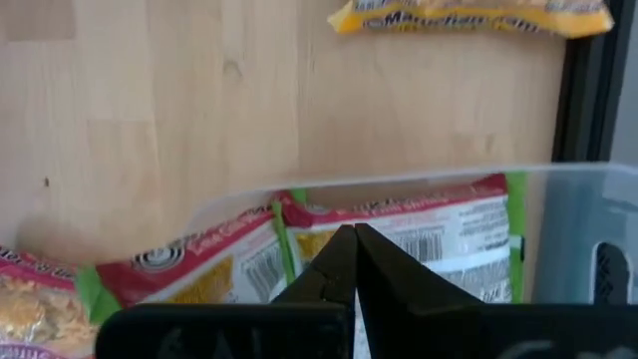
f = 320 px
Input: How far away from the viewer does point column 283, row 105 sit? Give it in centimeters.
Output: It's roughly 20.3 centimeters from the lens.
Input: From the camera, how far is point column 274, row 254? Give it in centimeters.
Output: Roughly 15.7 centimeters.
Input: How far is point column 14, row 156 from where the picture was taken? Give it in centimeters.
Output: Point column 14, row 156 sits about 21.8 centimeters away.
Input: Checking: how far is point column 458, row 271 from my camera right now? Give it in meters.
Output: 0.174 meters.
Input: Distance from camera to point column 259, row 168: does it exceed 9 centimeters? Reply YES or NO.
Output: YES.
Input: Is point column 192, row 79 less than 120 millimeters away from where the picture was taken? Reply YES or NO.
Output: NO.
